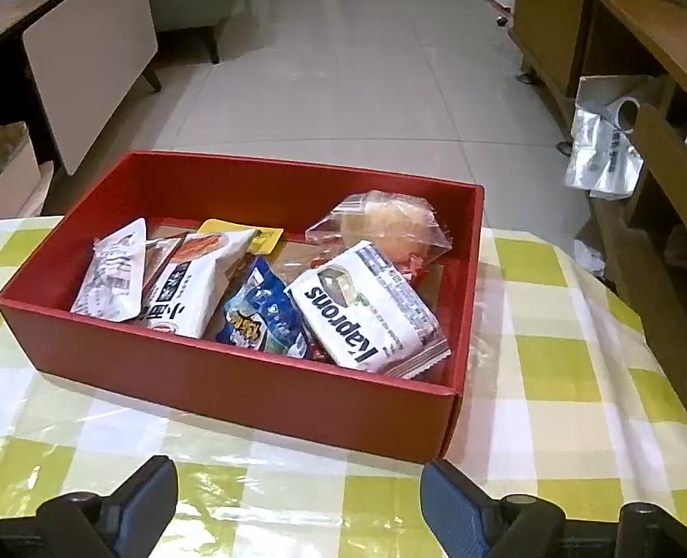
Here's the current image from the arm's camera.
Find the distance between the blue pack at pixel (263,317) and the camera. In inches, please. 12.7
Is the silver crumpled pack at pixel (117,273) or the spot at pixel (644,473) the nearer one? spot at pixel (644,473)
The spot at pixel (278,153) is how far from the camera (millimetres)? 1079
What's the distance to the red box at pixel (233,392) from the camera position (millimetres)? 297
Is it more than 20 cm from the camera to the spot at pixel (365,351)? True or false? true
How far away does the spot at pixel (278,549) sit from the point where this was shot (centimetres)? 26.6
